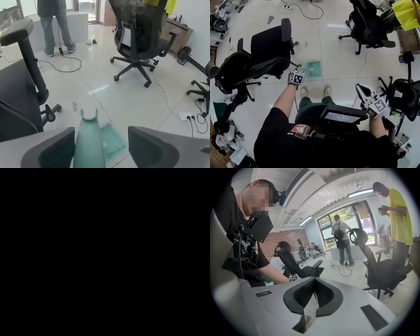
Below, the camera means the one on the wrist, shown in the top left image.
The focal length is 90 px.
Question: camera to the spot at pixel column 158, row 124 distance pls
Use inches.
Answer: 42.2 in.

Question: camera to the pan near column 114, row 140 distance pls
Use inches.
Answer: 36.2 in.

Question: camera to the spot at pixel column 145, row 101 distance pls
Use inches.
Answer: 51.5 in.

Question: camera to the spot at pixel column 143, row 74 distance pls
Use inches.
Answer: 58.7 in.

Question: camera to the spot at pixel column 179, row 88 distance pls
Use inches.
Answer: 61.1 in.

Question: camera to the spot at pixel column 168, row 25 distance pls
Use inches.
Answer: 85.9 in.

